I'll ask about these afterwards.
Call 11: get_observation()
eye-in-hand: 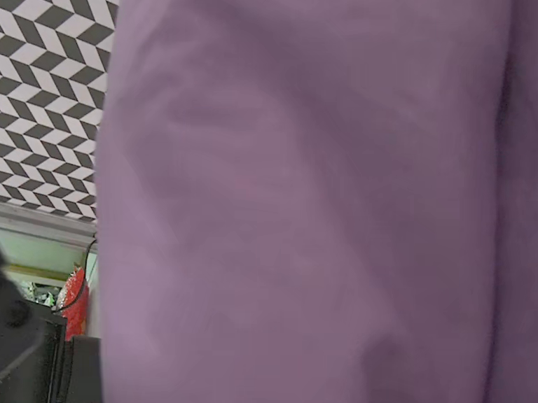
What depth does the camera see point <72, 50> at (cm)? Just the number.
51.5

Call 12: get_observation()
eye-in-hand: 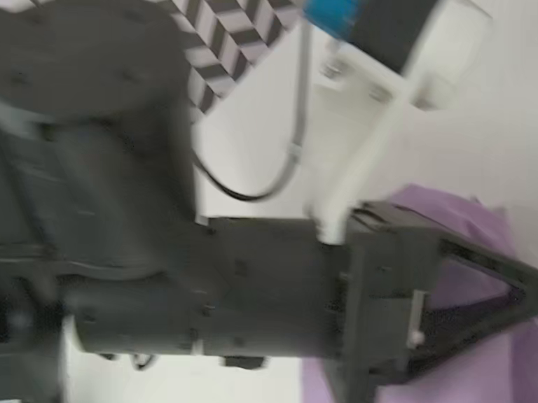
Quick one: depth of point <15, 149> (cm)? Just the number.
11.5

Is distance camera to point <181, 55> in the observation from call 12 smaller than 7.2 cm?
no

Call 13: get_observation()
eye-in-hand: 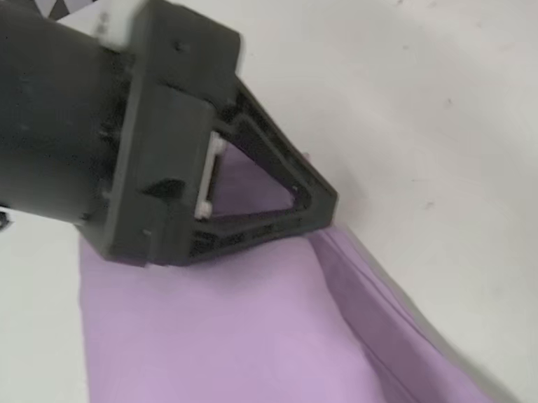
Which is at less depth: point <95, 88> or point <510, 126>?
point <95, 88>

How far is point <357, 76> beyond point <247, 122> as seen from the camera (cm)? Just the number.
15.3

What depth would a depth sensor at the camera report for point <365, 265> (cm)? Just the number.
22.0

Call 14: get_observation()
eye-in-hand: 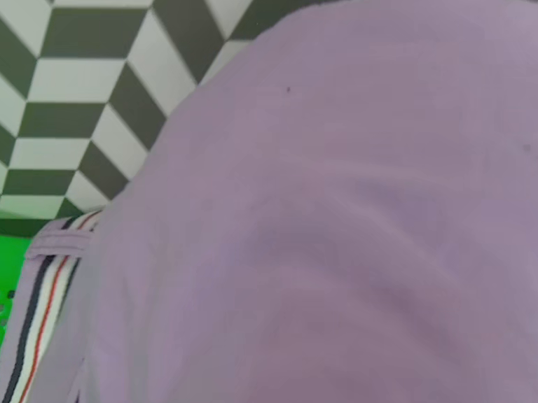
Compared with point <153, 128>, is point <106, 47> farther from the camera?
no

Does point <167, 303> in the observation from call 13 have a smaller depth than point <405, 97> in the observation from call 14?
no

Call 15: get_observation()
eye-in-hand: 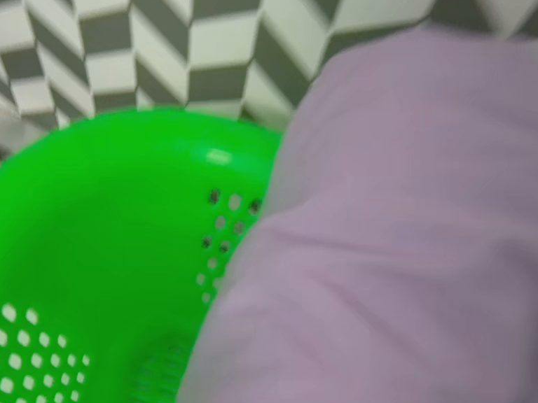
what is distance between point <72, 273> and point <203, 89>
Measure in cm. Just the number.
8.9

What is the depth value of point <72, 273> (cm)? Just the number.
18.1

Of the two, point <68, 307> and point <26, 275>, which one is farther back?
point <68, 307>

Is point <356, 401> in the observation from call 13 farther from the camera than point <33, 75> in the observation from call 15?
no

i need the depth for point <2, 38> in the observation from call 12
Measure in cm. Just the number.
12.1

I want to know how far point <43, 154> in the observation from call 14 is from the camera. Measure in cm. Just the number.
20.6

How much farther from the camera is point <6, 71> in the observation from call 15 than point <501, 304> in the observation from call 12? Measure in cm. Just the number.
3.1

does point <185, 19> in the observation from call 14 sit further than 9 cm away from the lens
yes

